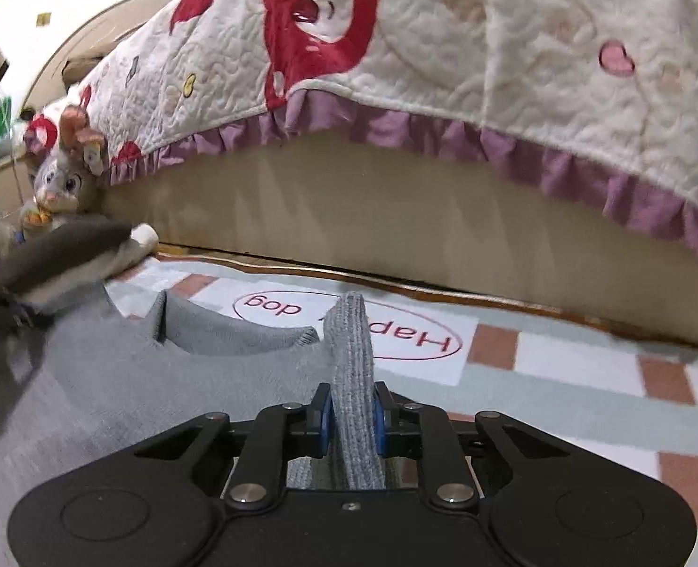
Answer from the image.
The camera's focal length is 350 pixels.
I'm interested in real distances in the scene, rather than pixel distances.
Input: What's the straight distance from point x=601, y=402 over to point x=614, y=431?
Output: 3.4 centimetres
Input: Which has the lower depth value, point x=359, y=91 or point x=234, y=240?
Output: point x=359, y=91
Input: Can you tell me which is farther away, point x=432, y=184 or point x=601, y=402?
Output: point x=432, y=184
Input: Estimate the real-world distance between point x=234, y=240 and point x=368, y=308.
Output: 31.3 centimetres
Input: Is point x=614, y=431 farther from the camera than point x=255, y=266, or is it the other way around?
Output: point x=255, y=266
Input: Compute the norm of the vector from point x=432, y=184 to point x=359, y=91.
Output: 13.3 centimetres
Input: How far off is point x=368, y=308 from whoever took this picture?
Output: 39.3 centimetres
